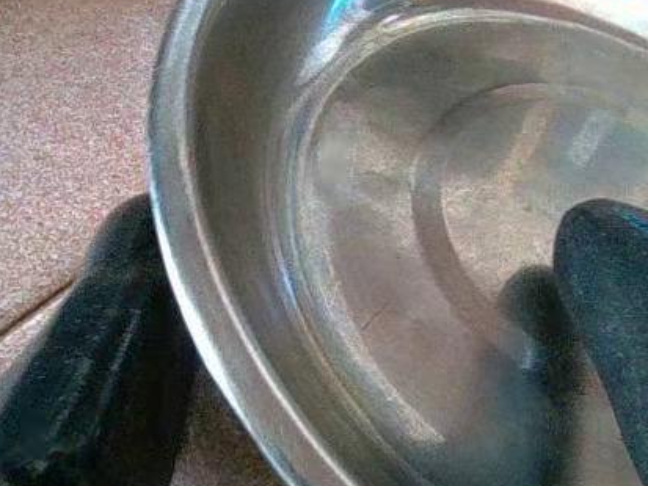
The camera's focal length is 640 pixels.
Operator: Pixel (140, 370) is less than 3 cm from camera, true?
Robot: No
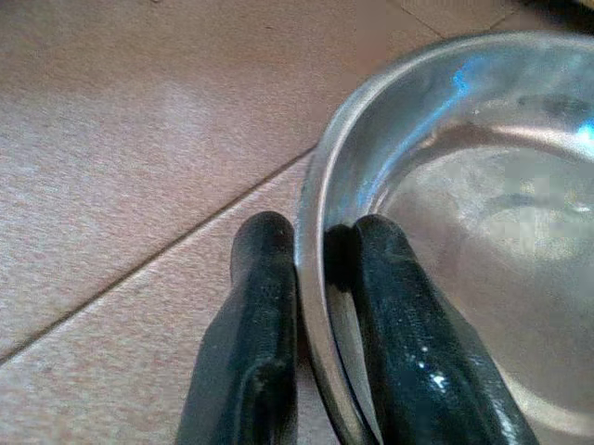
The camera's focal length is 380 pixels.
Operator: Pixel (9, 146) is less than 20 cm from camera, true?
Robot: Yes
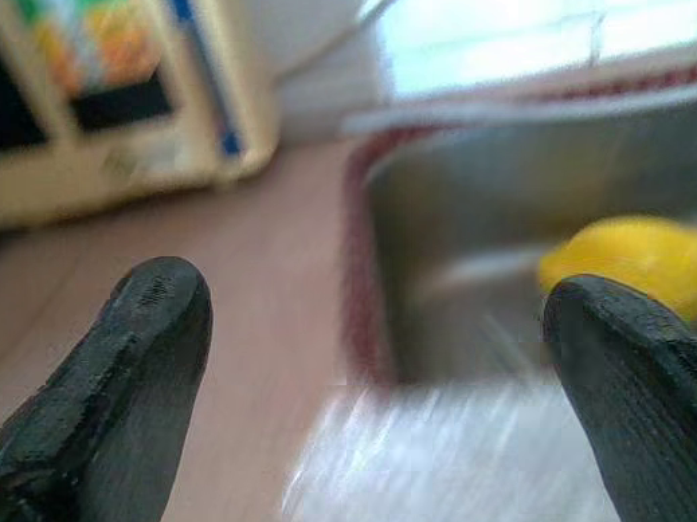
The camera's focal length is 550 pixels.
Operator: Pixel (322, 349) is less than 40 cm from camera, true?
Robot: Yes
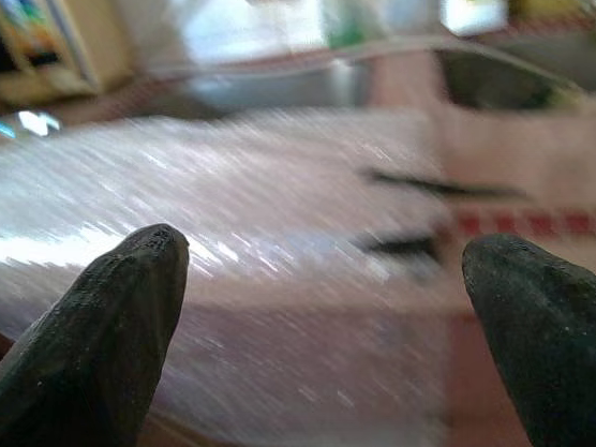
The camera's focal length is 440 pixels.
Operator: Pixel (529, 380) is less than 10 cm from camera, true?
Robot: Yes
